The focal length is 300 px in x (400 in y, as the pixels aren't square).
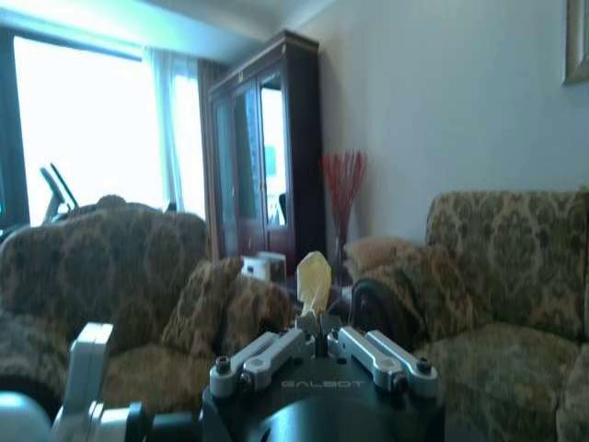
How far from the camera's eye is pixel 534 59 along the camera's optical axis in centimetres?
167.0

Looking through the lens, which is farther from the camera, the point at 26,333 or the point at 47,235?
the point at 47,235

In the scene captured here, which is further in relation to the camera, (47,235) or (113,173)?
(113,173)

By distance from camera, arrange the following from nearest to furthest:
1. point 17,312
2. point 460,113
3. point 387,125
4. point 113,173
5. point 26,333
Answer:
point 26,333
point 17,312
point 460,113
point 387,125
point 113,173

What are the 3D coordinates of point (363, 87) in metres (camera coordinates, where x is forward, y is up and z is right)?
(2.533, 0.876, 0.574)

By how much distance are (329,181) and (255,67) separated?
1.200 m

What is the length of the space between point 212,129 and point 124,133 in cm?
100.1

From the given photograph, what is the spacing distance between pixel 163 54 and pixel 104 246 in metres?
2.739

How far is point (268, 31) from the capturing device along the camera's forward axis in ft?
11.137

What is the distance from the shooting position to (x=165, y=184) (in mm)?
3654

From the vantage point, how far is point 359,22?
2531 mm

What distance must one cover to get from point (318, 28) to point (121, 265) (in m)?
2.360

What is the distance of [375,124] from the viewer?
2.475 meters

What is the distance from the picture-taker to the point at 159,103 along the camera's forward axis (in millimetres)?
3592

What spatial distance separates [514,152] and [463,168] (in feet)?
0.955

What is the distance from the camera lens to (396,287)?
1.463 m

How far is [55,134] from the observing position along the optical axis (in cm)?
301.0

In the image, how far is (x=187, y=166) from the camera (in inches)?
150.29

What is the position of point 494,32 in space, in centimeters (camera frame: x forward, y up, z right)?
(180.0, 87.8, 120.5)

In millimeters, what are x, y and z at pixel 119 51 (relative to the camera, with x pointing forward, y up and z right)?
(3352, 1473, -1993)

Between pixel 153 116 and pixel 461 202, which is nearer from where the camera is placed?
pixel 461 202

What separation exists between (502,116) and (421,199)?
2.051 ft

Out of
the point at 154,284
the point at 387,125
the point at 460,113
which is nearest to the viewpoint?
the point at 154,284
